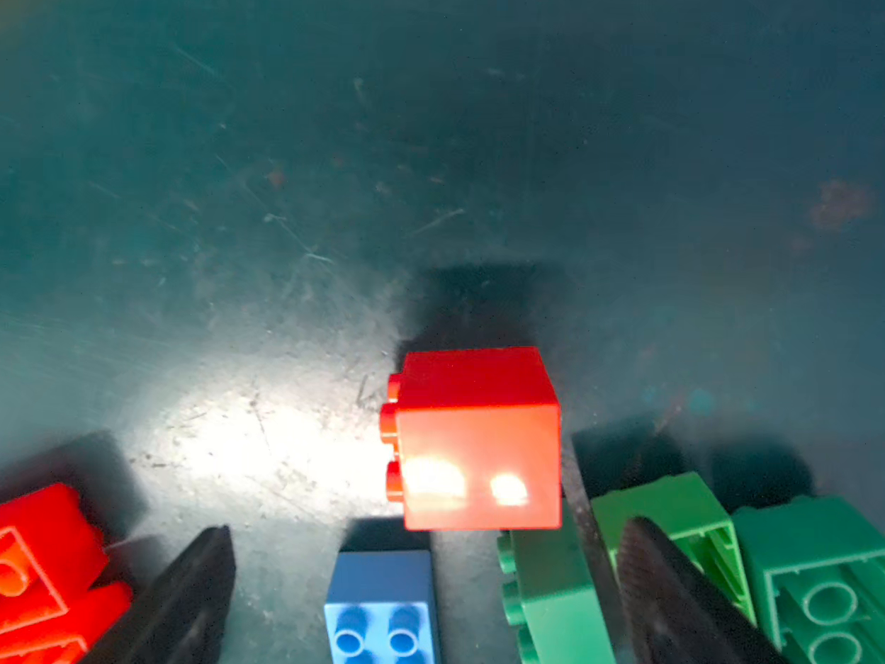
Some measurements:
To be level with the studs-up brick at [380, 599], the gripper must still advance 2.6 cm.
The horizontal offset in the image from the tool tip to the studs-up brick at [380, 599] is 0.7 cm to the left.
To point right at the studs-up brick at [380, 599], the image-frame shift for the gripper is down.
